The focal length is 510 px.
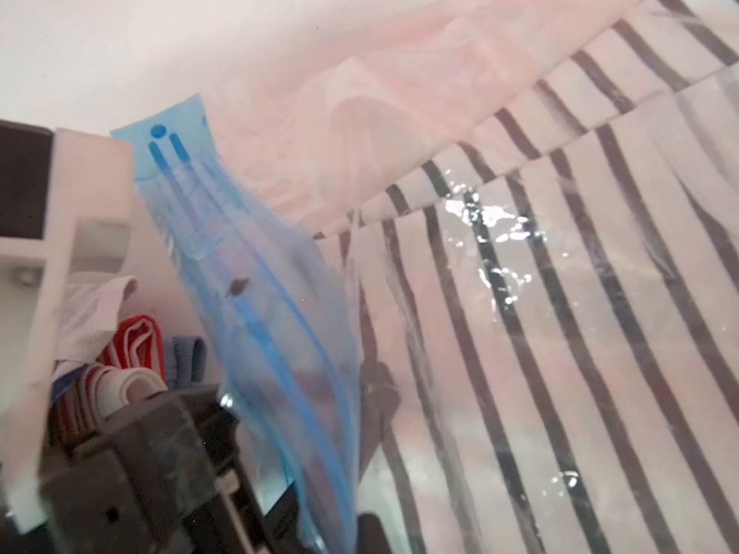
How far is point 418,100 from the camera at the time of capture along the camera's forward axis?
0.24 metres

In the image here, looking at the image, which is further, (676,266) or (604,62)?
(604,62)

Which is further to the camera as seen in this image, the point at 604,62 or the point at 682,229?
the point at 604,62

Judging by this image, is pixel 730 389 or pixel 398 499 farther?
pixel 398 499

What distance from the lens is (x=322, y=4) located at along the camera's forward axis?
10.97 inches

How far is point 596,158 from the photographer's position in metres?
0.21

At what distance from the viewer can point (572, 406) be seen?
188mm

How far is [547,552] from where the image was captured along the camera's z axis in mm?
180

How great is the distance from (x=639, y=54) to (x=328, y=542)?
0.21 metres

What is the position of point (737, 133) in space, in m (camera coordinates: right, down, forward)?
(0.136, -0.050, 0.191)

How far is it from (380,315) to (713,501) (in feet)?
0.42

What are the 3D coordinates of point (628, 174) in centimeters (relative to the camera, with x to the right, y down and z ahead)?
(10.1, -3.8, 20.0)

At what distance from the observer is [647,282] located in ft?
0.62

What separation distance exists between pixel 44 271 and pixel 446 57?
196 millimetres

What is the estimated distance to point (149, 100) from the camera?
0.31 meters

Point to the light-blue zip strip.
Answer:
[245,288]

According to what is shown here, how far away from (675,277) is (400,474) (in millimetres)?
123

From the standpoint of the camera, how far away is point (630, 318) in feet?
0.62
